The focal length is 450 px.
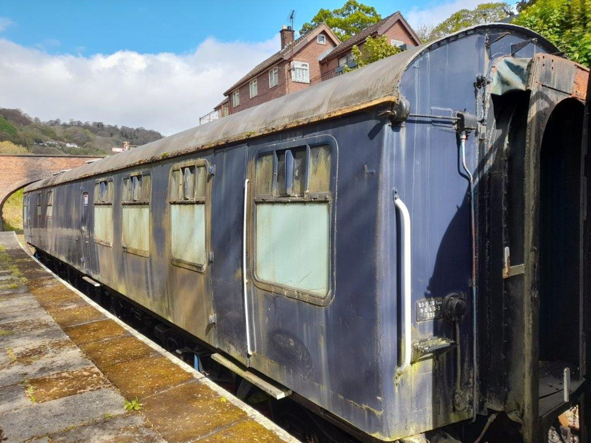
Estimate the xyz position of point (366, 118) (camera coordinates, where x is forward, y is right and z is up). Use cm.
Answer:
(271, 43, 62)

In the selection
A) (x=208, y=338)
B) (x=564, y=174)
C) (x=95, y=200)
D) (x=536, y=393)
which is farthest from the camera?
(x=95, y=200)

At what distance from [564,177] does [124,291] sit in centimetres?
645

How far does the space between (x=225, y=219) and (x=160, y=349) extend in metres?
1.69

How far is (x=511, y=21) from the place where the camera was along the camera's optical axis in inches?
400

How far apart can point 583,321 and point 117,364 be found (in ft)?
13.1

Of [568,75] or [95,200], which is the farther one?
[95,200]

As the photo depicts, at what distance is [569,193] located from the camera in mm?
3336

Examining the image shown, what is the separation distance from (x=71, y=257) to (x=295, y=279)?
33.1 ft

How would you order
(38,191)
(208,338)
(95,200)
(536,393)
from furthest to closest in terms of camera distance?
(38,191)
(95,200)
(208,338)
(536,393)

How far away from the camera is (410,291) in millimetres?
2543

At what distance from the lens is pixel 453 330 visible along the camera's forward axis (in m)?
2.79

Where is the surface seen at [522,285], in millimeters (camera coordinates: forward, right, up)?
(2803, 1414, -397)

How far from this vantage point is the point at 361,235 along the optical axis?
2.69 metres

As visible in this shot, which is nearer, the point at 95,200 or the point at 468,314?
the point at 468,314

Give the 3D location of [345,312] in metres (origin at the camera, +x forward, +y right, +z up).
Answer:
(2.82, 0.31, -0.57)

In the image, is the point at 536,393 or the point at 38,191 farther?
the point at 38,191

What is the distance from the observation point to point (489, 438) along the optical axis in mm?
3158

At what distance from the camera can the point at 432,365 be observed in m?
2.74

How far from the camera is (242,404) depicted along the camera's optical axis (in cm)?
342

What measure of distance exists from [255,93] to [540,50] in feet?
101

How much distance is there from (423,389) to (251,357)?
1.66m

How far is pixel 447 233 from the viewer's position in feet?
9.08
